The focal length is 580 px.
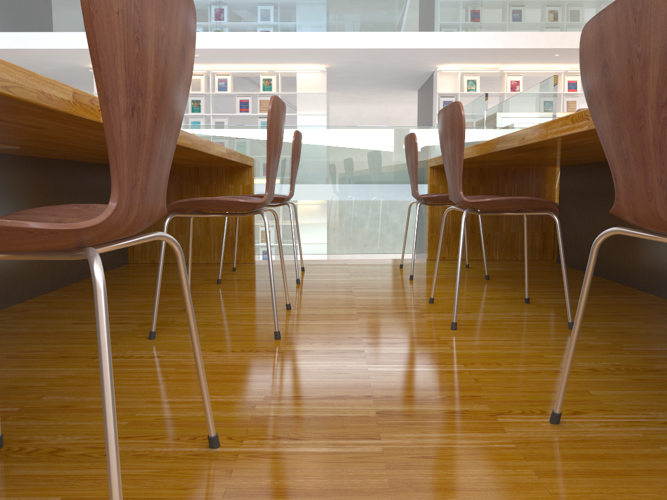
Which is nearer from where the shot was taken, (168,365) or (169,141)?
(169,141)

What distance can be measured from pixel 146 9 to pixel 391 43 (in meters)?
7.75

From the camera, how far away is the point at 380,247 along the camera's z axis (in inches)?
139

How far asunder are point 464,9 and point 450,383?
7.71 metres

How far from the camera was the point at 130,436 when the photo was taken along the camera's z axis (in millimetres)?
1002

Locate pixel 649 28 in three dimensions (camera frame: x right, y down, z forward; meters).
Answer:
(0.40, -0.28, 0.74)

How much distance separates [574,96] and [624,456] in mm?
9442

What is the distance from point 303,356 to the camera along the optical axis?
1481mm

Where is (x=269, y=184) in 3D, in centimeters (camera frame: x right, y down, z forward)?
(-19, -20, 172)

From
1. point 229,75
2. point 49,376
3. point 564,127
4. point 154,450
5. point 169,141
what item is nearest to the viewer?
point 169,141

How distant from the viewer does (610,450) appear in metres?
0.95

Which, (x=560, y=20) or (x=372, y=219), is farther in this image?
(x=560, y=20)

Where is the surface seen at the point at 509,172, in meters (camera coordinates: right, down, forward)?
(1.05, -0.46, 3.44)

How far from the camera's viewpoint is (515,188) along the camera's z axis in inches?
136

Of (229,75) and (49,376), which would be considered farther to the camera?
(229,75)

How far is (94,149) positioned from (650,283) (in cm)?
218

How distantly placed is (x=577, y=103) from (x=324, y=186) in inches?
285

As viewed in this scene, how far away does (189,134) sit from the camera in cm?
183

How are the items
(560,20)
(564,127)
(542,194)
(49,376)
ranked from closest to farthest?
(49,376) < (564,127) < (542,194) < (560,20)

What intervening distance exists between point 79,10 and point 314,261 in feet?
21.5

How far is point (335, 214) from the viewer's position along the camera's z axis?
348cm

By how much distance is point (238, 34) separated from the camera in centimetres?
785

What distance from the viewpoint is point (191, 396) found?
119cm
